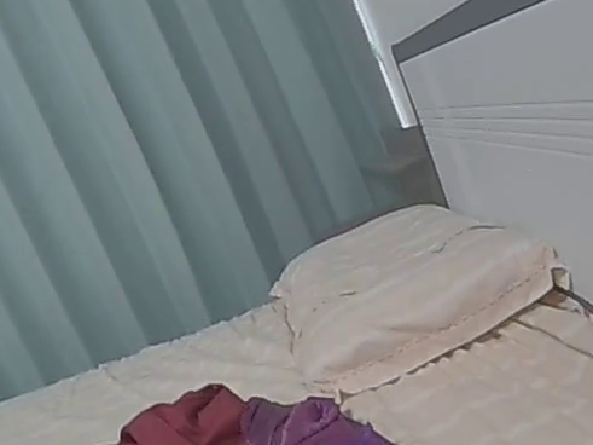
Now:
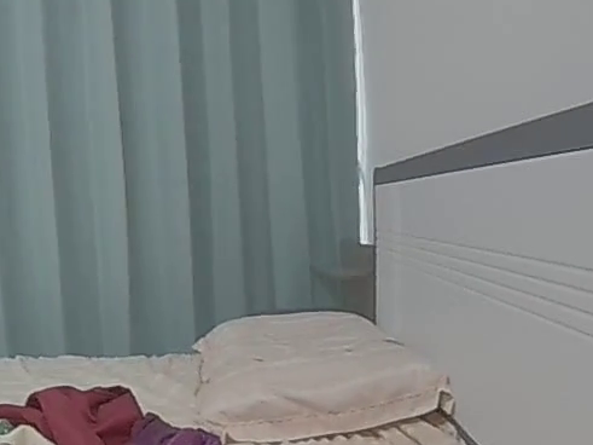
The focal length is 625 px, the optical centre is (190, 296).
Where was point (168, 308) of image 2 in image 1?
[232, 261]
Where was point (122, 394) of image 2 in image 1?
[216, 392]
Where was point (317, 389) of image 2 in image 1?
[418, 309]
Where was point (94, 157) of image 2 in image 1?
[103, 139]
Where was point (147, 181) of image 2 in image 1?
[165, 143]
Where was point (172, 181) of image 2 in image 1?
[189, 134]
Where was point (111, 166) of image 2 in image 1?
[123, 141]
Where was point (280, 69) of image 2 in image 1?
out of view
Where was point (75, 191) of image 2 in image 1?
[97, 180]
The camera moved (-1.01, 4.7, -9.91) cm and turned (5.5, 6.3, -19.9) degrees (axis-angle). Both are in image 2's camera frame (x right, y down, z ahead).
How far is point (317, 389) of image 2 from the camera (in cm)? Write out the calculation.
In image 1: (418, 309)
Lens distortion: too large to triangulate
Depth by eye ~ 99.2 cm
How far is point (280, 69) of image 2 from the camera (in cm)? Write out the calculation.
In image 1: out of view, so can't triangulate
Depth by eye ~ 182.9 cm
